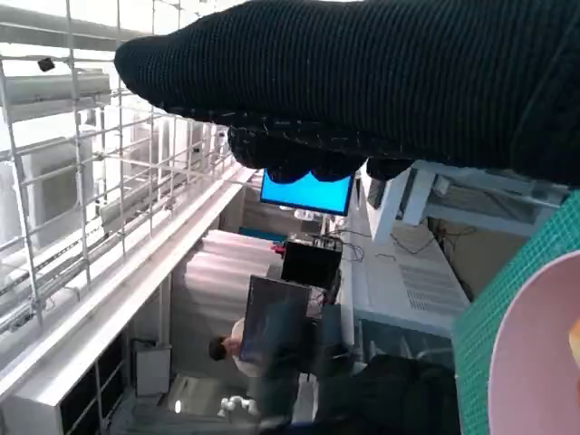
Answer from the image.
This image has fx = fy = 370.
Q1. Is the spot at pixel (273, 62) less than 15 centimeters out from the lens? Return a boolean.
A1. True

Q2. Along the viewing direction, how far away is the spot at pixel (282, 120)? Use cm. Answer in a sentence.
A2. The range from the camera to the spot at pixel (282, 120) is 7.2 centimeters.

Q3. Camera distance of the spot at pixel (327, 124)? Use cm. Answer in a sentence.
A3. In camera coordinates, the spot at pixel (327, 124) has a depth of 6.9 centimeters.

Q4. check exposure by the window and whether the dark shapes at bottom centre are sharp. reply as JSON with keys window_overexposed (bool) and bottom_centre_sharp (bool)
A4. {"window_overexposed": true, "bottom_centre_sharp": false}

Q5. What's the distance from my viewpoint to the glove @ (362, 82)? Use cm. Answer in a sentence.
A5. In this image, the depth of the glove @ (362, 82) is roughly 6.3 centimeters.

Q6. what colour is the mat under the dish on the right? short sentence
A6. The mat is green.

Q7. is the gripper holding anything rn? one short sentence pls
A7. No, nothing is visibly held in the black gloved fingers at the top.

